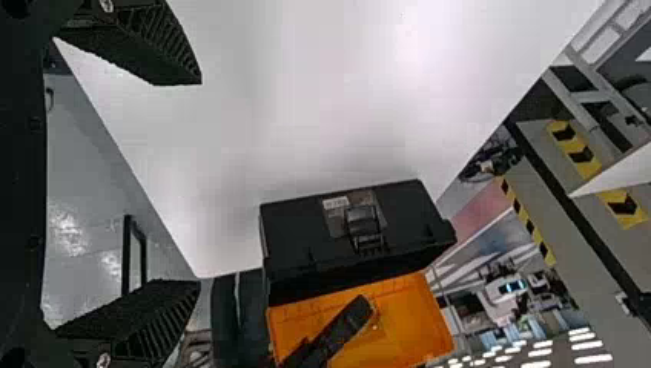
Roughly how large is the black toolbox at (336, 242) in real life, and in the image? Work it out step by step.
Physical size: about 34.2 cm
Opposite edges: (264, 255), (450, 224)
Size in pixels = sqrt((450 - 264)^2 + (255 - 224)^2) = 189 px
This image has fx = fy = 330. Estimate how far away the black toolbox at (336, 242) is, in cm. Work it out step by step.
Distance = focal length * physical size / size in pixels = 330 * 34.2 / 189 = 59.7 cm
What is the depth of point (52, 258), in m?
2.026
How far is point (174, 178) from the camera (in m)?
0.470
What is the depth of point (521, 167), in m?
2.522
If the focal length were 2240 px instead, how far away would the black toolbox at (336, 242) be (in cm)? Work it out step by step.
Distance = focal length * physical size / size in pixels = 2240 * 34.2 / 189 = 405.3 cm
